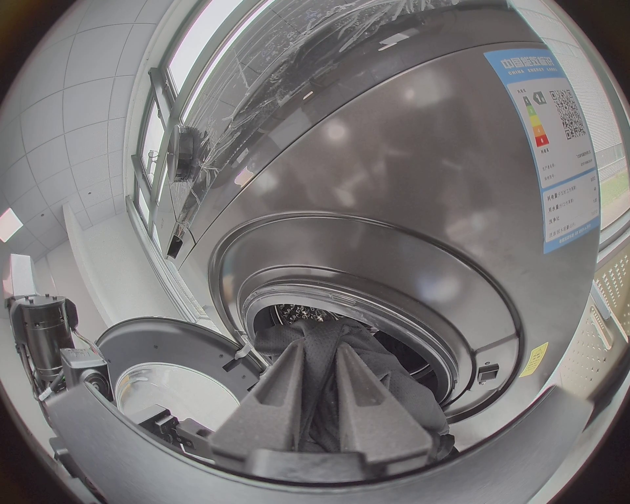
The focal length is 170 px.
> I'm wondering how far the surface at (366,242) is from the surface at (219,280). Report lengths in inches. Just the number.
8.7
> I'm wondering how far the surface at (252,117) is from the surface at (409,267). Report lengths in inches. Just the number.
5.4
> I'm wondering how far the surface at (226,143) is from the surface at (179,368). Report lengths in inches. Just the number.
15.2
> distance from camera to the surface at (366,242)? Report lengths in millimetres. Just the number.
106
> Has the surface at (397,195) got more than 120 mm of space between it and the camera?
No.
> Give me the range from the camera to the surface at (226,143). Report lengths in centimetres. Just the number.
10.1
